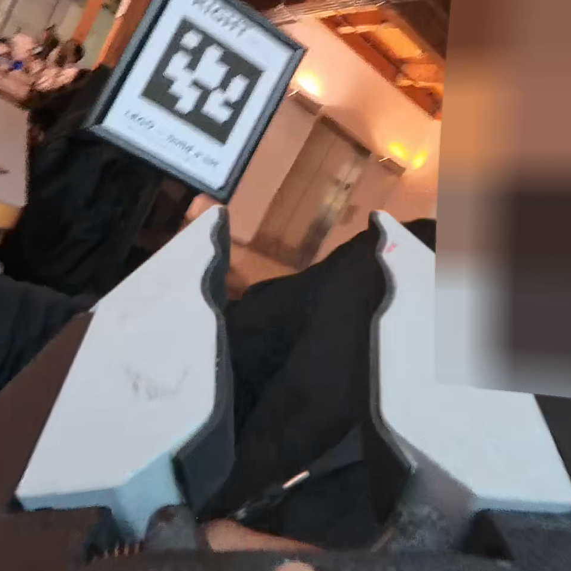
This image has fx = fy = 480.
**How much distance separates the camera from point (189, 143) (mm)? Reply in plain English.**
In camera coordinates, point (189, 143) has a depth of 769 mm.

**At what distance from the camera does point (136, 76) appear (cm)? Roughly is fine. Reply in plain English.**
Point (136, 76) has a depth from the camera of 73 cm.

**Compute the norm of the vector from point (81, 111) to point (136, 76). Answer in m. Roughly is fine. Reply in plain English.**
The real-world distance between point (81, 111) and point (136, 76) is approximately 0.64 m.

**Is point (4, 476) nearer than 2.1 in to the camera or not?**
No.

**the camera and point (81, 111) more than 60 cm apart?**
Yes.

